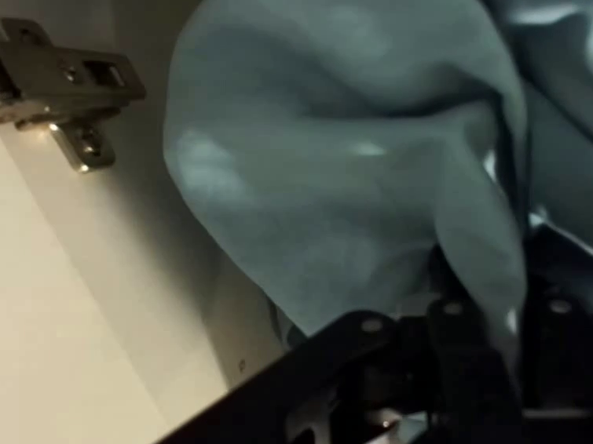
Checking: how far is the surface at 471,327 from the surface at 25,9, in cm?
About 15.8cm, straight-line.
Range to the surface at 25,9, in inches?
Around 7.2in.
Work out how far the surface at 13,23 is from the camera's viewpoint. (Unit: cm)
Close to 17.2cm.
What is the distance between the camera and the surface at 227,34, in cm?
Looks like 15.9cm.
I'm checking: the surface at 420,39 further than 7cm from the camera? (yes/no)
Yes
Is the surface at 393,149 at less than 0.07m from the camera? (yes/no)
No
